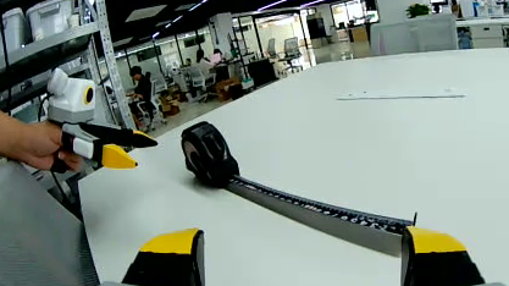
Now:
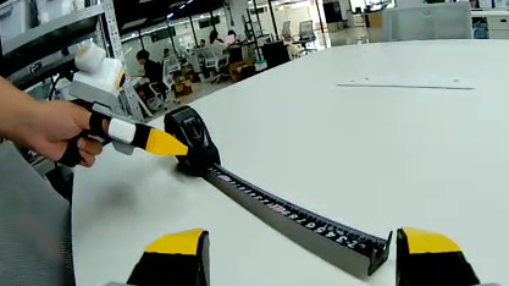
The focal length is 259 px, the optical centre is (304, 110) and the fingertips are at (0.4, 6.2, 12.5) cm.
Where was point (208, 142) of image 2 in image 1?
[227, 155]
